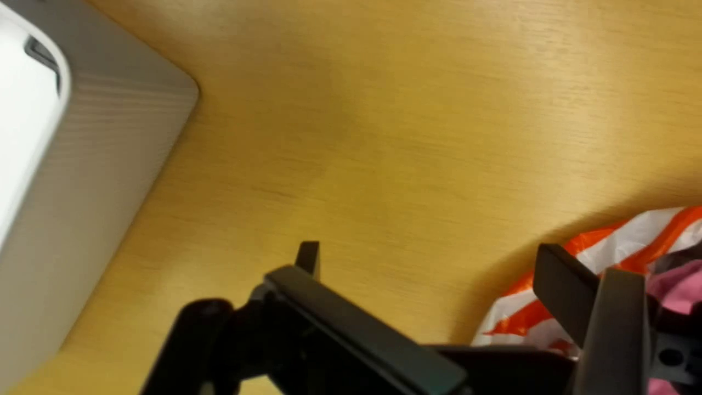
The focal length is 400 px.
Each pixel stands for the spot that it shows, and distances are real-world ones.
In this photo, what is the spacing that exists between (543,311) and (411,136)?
193 mm

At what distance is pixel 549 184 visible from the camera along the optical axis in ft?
1.12

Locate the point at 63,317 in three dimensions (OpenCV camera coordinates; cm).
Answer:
(-28.8, 11.7, 40.0)

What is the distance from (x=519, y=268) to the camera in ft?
1.19

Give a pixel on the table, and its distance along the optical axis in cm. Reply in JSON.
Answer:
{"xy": [430, 264], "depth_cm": 37.3}

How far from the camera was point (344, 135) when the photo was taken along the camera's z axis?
358 millimetres

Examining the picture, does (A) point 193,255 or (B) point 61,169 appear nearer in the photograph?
(B) point 61,169

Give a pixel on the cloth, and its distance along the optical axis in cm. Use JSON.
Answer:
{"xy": [683, 288], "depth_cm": 33.2}

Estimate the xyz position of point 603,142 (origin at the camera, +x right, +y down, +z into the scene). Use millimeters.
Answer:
(204, -46, 329)

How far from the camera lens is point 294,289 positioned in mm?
110

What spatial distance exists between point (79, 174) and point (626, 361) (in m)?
0.30

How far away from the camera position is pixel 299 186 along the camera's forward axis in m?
0.38

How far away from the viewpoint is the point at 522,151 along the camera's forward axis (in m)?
0.34

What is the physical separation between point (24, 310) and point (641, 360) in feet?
1.30

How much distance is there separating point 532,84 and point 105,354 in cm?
51.4

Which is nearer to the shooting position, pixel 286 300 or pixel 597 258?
pixel 286 300

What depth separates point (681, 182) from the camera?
12.84 inches

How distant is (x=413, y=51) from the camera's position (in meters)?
0.33
